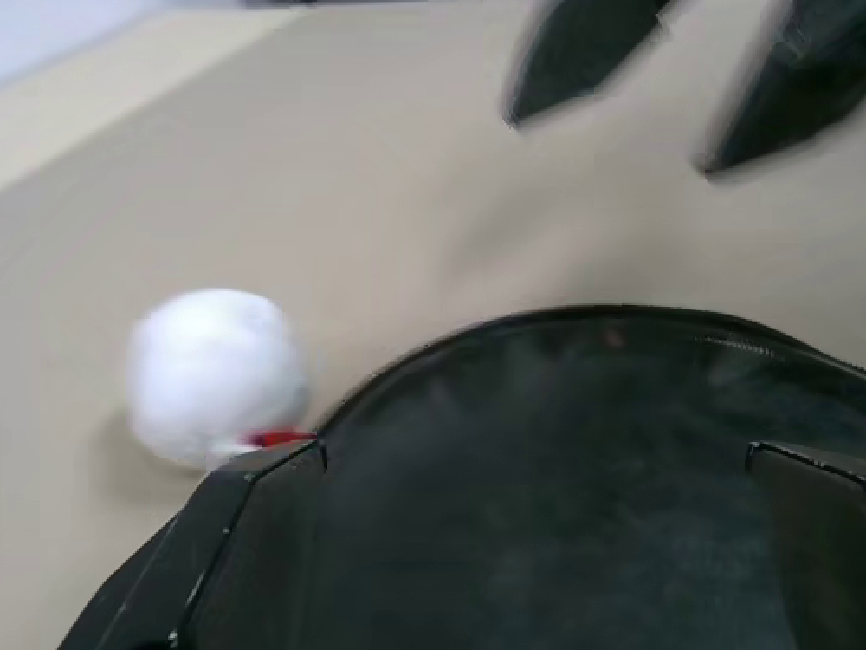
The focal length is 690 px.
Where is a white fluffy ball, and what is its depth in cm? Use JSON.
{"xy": [215, 359], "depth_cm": 21.3}
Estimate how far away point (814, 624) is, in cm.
8.1
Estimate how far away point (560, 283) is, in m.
0.281
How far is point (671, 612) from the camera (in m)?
0.157
